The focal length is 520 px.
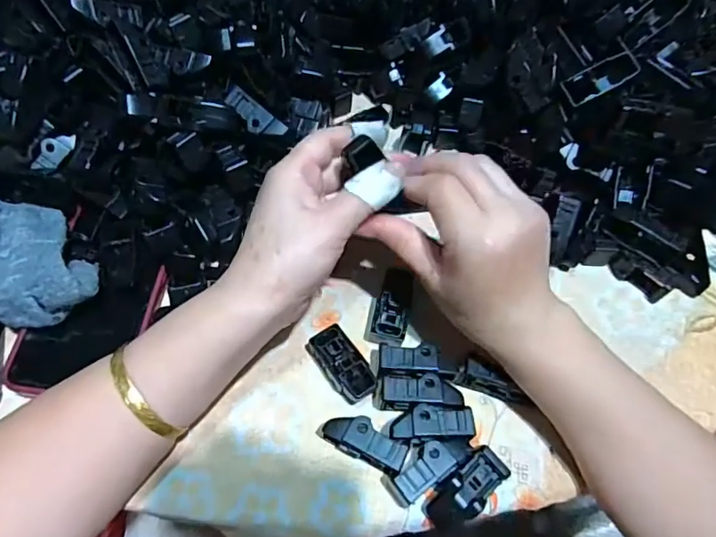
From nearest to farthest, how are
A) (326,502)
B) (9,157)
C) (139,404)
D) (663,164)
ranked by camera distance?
(139,404)
(326,502)
(9,157)
(663,164)

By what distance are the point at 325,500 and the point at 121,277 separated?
0.635ft

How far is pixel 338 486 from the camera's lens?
29.9cm

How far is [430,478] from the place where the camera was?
0.285 m

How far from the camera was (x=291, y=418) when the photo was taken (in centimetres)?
31.6

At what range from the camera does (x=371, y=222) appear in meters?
0.293

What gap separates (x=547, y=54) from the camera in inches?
15.44

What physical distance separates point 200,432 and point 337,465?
84 mm

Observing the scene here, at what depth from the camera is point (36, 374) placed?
30.2cm

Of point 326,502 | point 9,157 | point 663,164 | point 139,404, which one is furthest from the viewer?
point 663,164

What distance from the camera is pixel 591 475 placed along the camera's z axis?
0.301m

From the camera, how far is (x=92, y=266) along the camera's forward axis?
324 mm

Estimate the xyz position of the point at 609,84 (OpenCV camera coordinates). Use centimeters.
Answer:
(18.5, -13.6, 39.7)

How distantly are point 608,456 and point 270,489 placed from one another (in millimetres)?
189

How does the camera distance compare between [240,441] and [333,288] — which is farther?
[333,288]

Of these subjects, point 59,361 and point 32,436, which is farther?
point 59,361

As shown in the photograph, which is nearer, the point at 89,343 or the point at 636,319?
the point at 89,343

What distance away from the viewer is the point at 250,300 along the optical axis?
0.253 metres

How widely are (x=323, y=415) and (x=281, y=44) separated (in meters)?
0.267

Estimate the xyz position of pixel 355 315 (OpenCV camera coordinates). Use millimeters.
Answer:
(-2, 32, 354)

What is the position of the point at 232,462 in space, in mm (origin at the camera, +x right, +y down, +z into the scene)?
(-73, 113, 298)

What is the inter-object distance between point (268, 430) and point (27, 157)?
0.816ft

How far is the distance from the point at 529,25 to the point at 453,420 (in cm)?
29.4
